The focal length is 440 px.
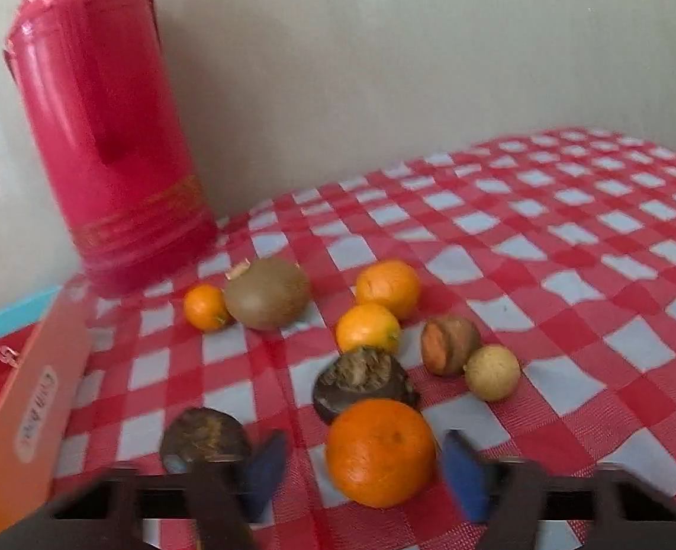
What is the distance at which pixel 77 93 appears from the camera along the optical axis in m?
0.30

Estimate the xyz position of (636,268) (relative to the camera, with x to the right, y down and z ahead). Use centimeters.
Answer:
(20.4, -1.1, 25.6)

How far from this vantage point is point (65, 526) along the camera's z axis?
59mm

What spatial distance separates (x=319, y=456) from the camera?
189 mm

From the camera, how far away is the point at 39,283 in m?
0.50

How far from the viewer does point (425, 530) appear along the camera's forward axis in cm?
14.5

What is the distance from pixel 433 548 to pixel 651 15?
0.89 metres

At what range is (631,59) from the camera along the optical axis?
1.896ft

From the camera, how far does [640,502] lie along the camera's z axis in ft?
0.22

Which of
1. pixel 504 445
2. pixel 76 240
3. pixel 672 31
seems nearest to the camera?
pixel 504 445

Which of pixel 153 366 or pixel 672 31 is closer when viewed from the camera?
pixel 153 366

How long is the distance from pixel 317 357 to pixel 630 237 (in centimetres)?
25.8

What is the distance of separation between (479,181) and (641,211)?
172 mm

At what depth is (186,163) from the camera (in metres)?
0.41

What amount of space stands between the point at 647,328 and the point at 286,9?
0.49 meters

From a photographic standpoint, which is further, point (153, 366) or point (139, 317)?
point (139, 317)

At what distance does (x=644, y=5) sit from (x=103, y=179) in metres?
0.86

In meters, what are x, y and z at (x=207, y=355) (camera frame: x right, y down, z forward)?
(-0.086, 0.051, 0.278)

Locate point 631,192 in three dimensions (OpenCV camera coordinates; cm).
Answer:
(28.7, -9.1, 36.4)

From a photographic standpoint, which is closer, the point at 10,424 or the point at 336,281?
the point at 10,424

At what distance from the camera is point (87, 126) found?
12.43 inches

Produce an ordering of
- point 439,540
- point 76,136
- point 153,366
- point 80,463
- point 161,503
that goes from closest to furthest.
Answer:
point 161,503 → point 439,540 → point 80,463 → point 153,366 → point 76,136

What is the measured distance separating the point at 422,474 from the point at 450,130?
0.52 metres
